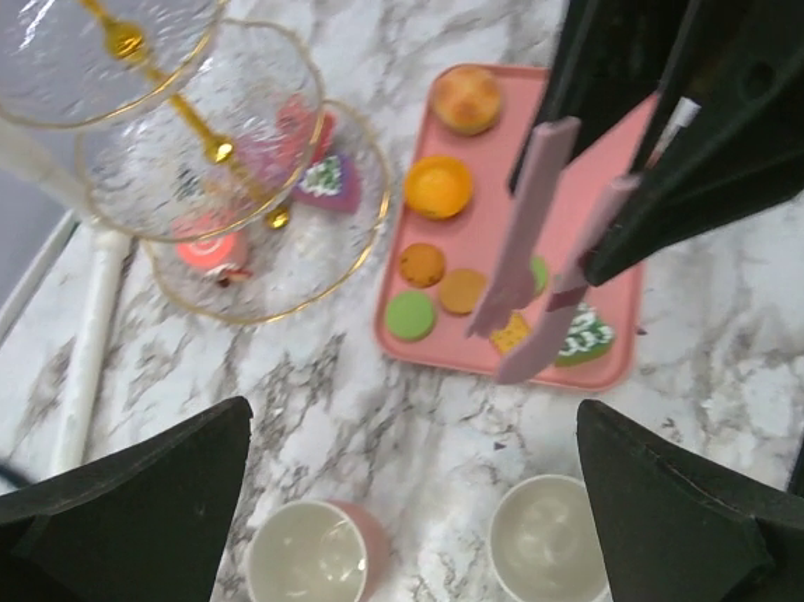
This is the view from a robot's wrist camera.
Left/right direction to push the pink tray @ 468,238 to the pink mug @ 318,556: left.
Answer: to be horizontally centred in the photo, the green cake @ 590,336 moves left.
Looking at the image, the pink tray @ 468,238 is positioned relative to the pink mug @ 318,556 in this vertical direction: up.
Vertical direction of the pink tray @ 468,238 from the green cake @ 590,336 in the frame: up
